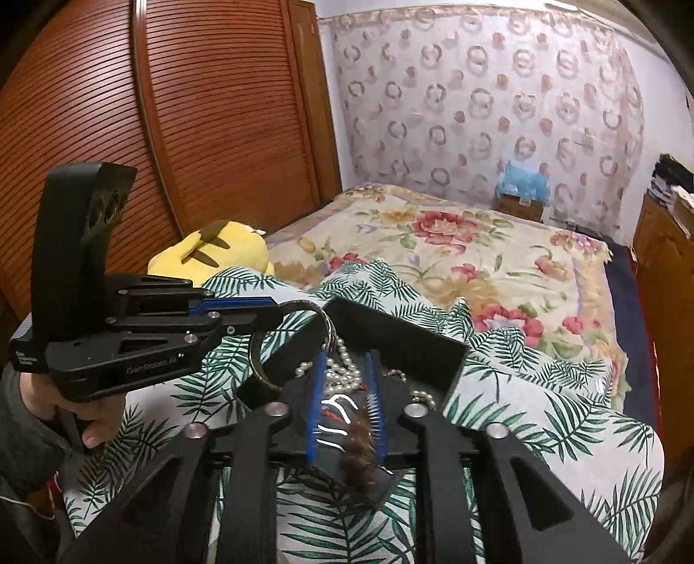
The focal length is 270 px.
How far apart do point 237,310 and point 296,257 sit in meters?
0.734

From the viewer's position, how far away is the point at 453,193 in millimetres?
1780

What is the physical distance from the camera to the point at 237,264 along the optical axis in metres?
0.666

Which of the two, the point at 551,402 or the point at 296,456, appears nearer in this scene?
the point at 296,456

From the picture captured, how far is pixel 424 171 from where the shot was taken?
5.930ft

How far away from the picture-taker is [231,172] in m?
0.874

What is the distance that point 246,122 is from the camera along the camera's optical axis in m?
0.838

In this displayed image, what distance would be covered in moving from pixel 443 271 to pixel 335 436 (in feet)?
2.268

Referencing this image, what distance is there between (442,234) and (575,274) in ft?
1.814

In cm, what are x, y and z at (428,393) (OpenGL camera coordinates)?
(7.0, -8.5, -20.8)

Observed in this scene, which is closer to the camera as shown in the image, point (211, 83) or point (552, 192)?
point (211, 83)

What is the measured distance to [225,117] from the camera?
75.4 centimetres

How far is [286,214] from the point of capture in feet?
3.872

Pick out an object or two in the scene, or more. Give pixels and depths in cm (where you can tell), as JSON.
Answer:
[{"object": "pearl necklace", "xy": [342, 368]}, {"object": "slatted wooden wardrobe", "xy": [195, 131], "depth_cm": 68.1}]

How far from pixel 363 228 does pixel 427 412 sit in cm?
101.2

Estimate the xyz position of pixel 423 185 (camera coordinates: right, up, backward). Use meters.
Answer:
(0.602, 0.830, -1.881)

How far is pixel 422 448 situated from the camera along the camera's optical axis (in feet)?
0.207

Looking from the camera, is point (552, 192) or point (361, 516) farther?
point (552, 192)
